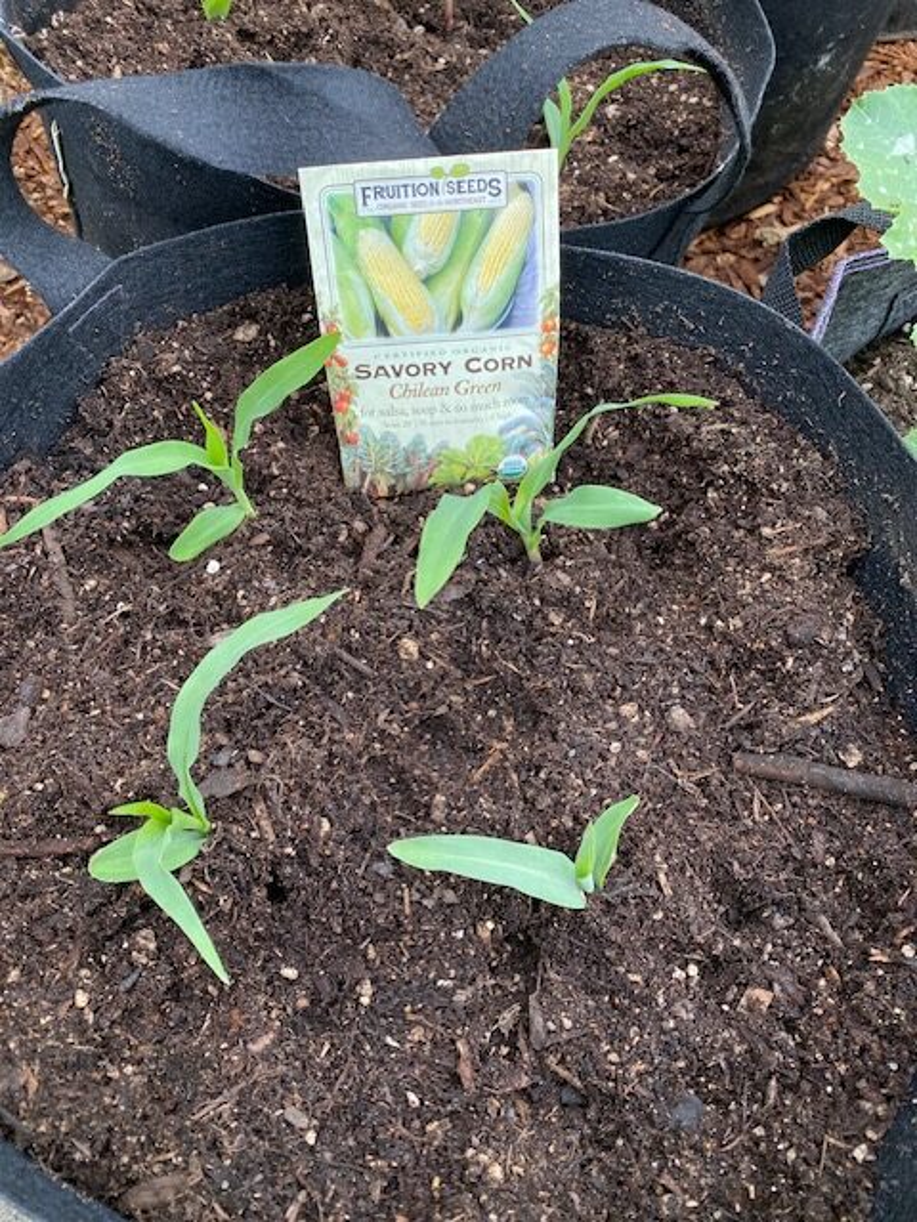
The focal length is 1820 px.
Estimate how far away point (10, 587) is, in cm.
61.4
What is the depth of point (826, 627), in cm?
60.3
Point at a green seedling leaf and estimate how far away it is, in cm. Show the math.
Pixel: (214, 674)
Edge pixels: (170, 766), (337, 590)
Size in the image = √((337 − 170)² + (766 − 590)²) = 243 px
Real size ≈ 7.0 cm
Distance = focal length × real size ÷ size in the image = 1820 × 7.0 ÷ 243 = 52.4 cm
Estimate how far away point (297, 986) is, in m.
0.551
